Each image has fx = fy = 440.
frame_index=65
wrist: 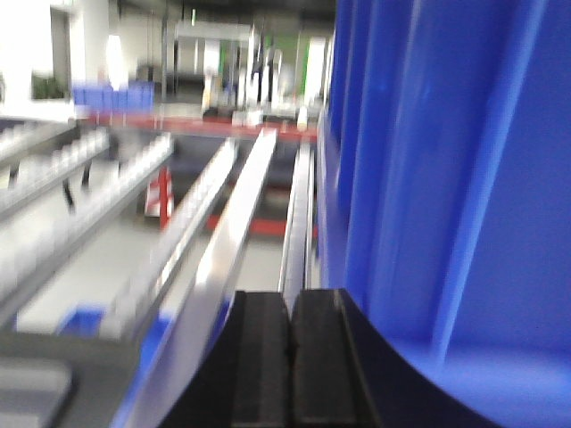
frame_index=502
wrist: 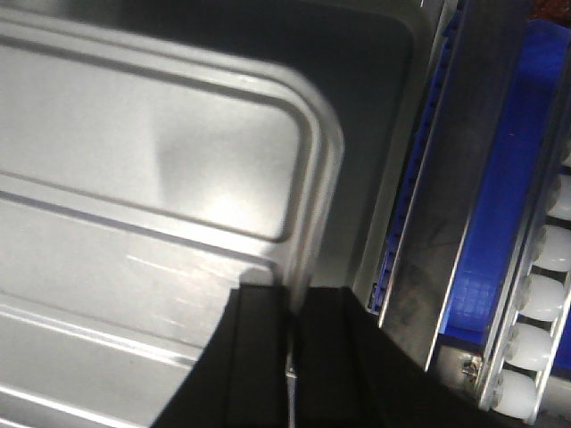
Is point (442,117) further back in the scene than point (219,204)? yes
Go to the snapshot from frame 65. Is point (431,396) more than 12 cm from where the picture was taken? no
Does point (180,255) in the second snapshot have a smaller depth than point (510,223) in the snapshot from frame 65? yes
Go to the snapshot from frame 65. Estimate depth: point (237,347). roughly 8.7 cm
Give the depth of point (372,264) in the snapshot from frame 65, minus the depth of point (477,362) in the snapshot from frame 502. -7.6 cm
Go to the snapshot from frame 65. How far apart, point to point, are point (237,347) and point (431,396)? roughly 3.7 cm
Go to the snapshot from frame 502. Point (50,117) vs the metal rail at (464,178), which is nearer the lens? point (50,117)
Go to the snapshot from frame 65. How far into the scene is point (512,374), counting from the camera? roughly 18.8 cm
